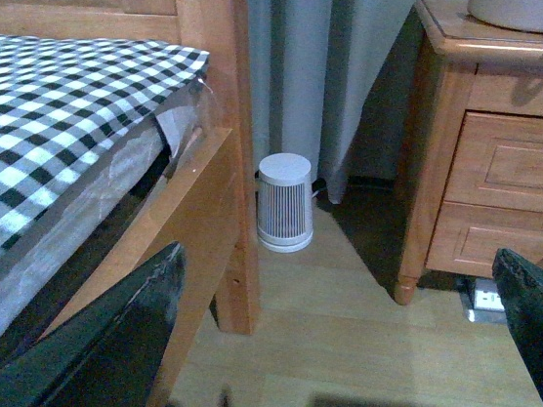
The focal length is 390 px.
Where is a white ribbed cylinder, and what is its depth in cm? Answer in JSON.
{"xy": [286, 203], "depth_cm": 84.4}
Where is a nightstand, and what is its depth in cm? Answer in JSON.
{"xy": [500, 163], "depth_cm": 53.7}
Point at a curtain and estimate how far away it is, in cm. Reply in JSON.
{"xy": [324, 36], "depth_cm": 80.0}
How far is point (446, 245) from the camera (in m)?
0.634
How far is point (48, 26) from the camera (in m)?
0.428
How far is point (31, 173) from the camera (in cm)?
20.7
